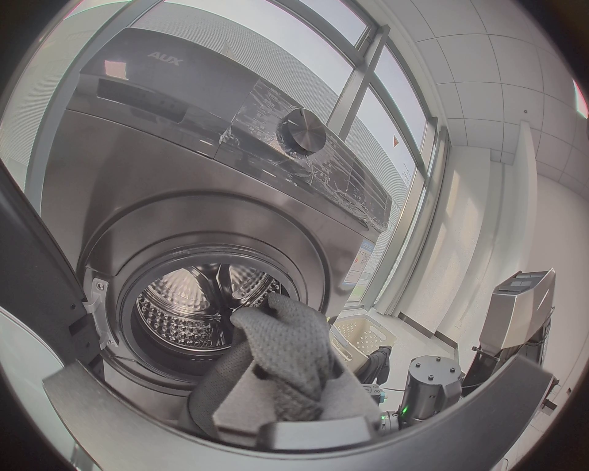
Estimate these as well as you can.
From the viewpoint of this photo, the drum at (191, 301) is 459 millimeters away.
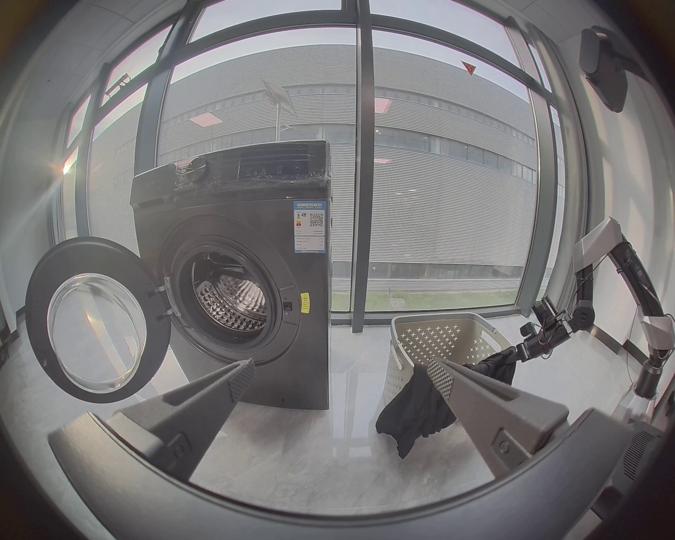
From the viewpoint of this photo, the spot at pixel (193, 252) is 389 millimeters away.
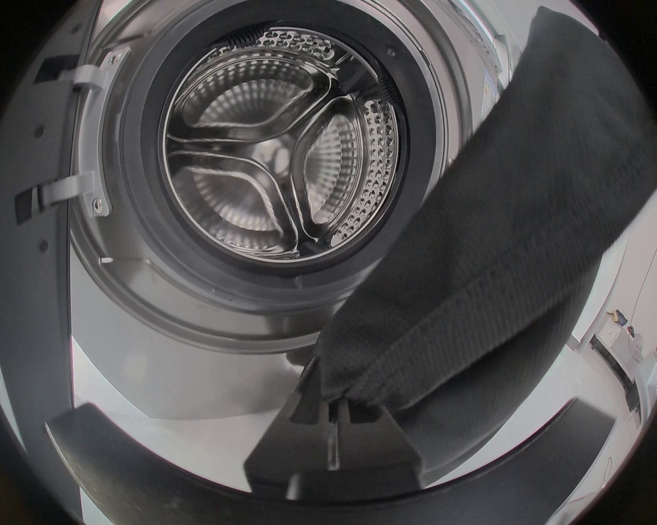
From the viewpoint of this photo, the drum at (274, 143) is 325 millimeters away.
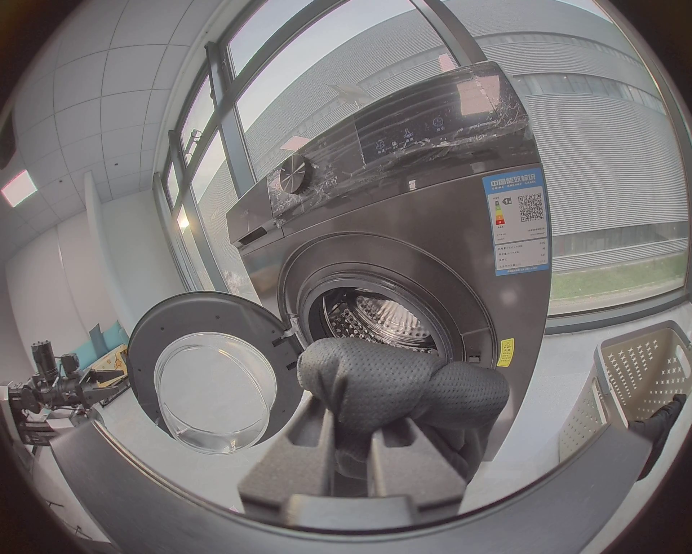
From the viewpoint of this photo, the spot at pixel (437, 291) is 234 millimeters away.
